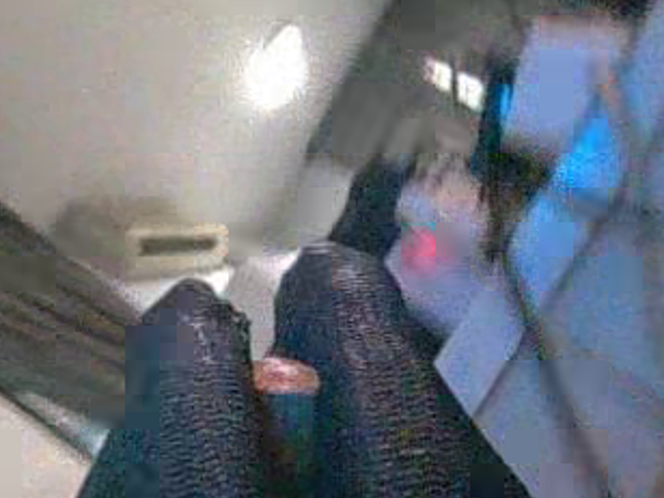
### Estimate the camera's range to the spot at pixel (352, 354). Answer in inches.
2.9

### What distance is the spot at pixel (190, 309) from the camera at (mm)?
79

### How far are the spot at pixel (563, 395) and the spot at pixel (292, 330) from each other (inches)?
18.2

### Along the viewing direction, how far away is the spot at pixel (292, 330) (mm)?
86

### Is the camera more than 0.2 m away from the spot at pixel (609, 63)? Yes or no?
yes

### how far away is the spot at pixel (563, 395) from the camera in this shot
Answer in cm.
52.1

